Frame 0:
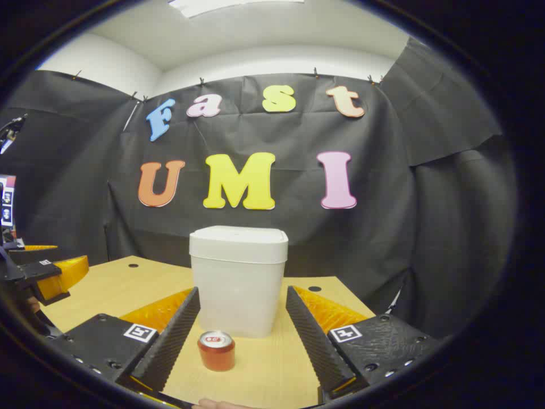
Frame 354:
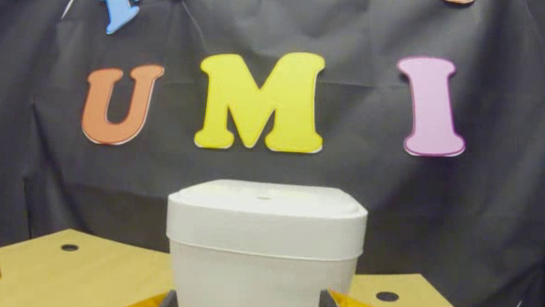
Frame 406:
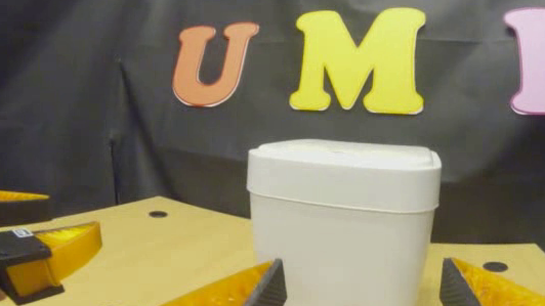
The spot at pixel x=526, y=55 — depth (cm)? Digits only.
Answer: 54.2
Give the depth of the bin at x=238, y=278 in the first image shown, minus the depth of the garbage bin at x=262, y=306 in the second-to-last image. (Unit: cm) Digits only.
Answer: 7.0
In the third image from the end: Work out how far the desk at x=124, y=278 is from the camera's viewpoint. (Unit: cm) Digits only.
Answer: 51.7
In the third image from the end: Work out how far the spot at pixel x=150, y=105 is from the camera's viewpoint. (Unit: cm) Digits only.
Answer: 95.1
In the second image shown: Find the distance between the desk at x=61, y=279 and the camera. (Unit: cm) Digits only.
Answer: 48.1
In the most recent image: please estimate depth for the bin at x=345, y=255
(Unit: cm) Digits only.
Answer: 31.2
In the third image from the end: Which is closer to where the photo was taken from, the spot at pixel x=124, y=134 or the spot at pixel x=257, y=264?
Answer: spot at pixel x=257, y=264
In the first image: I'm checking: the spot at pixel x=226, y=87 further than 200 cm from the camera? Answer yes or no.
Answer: no
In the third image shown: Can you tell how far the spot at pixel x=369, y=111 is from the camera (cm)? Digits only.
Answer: 77.7
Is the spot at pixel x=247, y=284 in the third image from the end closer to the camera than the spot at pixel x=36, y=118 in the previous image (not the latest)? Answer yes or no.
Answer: yes
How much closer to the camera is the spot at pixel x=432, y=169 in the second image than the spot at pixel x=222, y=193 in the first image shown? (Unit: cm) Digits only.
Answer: 18.5
